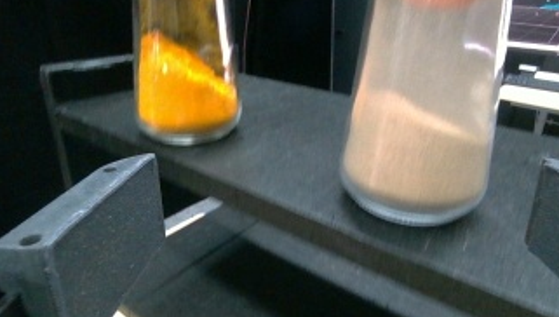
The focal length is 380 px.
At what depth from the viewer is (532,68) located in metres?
1.410

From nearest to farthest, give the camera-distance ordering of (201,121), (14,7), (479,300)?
1. (479,300)
2. (201,121)
3. (14,7)

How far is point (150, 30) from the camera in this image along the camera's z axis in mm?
202

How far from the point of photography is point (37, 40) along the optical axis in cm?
92.8

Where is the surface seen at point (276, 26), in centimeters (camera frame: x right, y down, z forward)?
(-1.0, -44.0, 125.0)

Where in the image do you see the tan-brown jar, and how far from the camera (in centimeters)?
[424, 96], 14.5 centimeters

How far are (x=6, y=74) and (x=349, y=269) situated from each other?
3.053 feet

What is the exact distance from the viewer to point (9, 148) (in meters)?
0.949

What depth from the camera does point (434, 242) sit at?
14.8 centimetres

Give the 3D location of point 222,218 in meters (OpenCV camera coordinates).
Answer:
(-0.061, 0.064, 0.420)

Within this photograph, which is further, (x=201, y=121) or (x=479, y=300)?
(x=201, y=121)

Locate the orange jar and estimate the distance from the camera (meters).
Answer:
(185,44), 0.204 meters

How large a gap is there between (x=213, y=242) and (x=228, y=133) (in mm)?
164

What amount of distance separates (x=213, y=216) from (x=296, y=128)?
196mm

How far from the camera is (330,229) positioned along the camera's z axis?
16.1 cm

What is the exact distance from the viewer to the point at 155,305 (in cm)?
31.1

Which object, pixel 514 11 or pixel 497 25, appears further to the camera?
pixel 514 11

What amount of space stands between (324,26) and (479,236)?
3.553ft

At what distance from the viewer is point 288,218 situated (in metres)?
0.174
